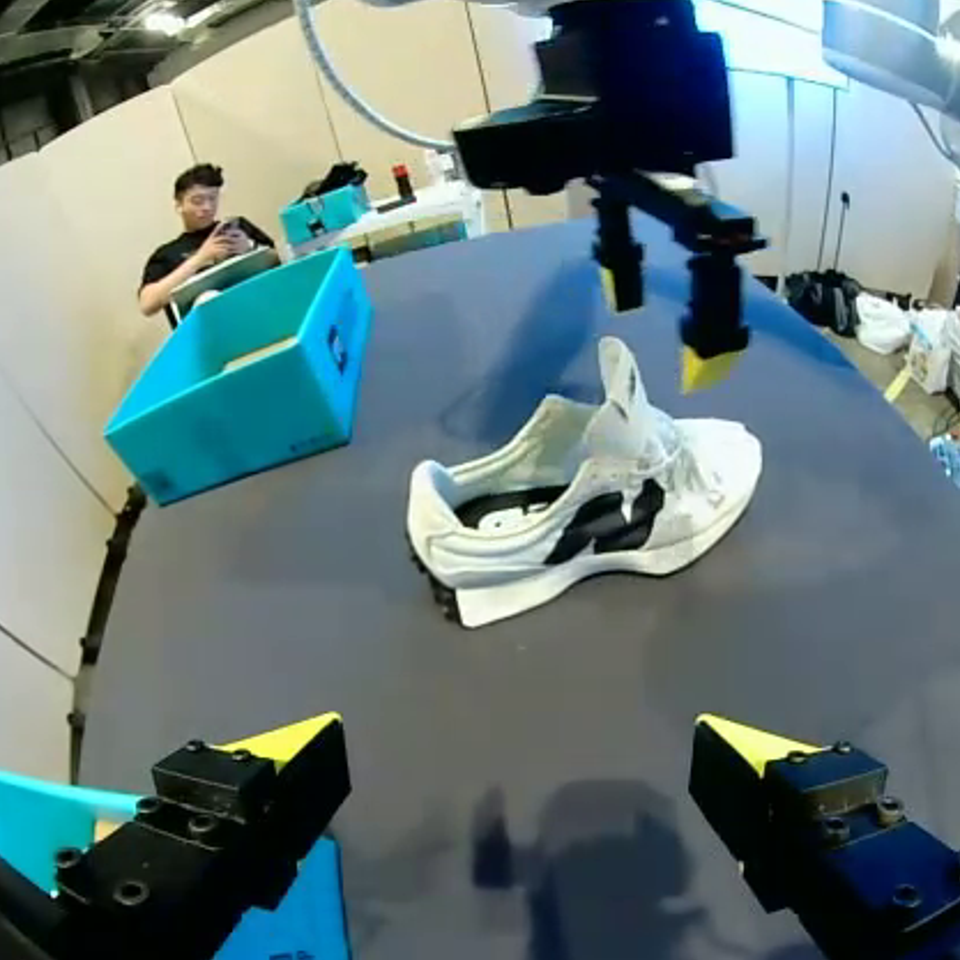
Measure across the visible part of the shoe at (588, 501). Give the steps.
Actual size ~ 13.8 cm
Edge pixels: (531, 418), (638, 573)
Size in pixels = sqrt((638 - 531)**2 + (573 - 418)**2) = 188 px
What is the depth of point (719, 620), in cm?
33.6
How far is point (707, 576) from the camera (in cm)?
35.9
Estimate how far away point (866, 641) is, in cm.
30.1
